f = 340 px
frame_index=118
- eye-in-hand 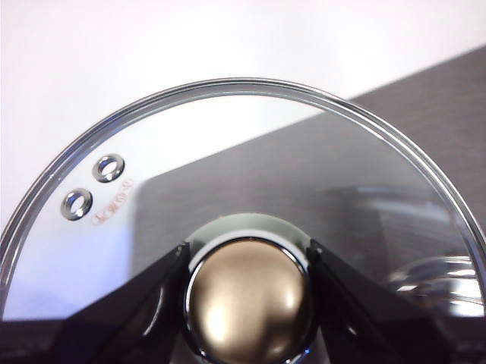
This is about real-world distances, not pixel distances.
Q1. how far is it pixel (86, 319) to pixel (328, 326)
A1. 70 mm

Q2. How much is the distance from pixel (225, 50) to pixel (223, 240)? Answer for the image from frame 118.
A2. 616 mm

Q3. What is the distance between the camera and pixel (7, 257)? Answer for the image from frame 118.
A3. 165 mm

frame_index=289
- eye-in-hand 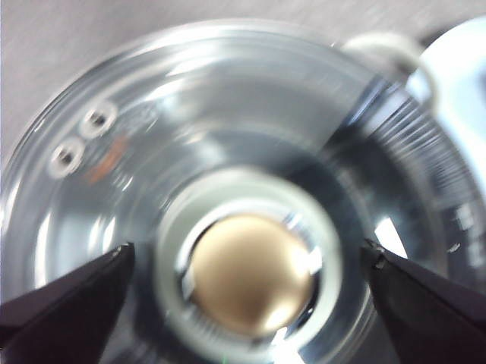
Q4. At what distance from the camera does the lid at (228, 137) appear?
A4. 199 mm

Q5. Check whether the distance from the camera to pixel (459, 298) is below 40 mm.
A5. Nope

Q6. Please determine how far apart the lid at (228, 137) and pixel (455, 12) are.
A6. 279 mm

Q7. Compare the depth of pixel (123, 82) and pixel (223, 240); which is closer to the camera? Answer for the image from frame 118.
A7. Pixel (223, 240)

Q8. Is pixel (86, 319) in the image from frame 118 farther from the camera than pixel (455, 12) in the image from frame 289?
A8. Nope

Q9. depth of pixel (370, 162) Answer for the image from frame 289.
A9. 194 mm

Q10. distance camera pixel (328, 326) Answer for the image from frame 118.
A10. 108 mm

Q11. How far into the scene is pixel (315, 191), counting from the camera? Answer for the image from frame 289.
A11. 197 mm

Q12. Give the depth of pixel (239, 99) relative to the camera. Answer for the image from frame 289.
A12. 191 mm

